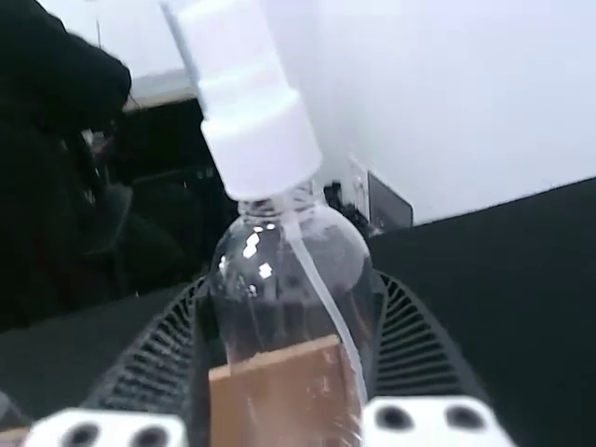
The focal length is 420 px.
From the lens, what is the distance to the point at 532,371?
193 mm

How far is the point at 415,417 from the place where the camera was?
75 millimetres

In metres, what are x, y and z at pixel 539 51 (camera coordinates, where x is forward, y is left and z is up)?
(0.460, -0.268, 0.183)

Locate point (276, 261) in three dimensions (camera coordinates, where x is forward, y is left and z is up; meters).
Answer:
(0.107, 0.004, -0.011)

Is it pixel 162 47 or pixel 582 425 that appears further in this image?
pixel 162 47

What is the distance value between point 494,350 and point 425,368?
0.140 m

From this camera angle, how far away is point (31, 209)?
597 millimetres

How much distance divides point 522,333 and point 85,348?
9.57 inches

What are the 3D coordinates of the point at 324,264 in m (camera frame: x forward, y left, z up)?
(0.107, -0.008, -0.011)

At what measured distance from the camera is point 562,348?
0.200 m

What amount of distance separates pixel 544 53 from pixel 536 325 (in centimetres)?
36.8

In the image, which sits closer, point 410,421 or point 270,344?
point 410,421

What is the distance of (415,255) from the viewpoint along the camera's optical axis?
272 mm

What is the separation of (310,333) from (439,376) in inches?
1.34

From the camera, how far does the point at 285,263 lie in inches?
4.17

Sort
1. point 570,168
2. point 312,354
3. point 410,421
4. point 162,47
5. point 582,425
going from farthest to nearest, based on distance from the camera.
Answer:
point 162,47, point 570,168, point 582,425, point 312,354, point 410,421

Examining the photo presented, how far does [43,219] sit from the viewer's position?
60.5 cm

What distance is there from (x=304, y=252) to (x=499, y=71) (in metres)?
0.531

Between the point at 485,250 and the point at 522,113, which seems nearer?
the point at 485,250

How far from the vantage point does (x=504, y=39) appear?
1.643 feet

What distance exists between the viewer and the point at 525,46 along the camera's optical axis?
47.5 cm

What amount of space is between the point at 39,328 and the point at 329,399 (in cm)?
23.8

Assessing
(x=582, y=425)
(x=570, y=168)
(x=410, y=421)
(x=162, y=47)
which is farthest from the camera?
(x=162, y=47)
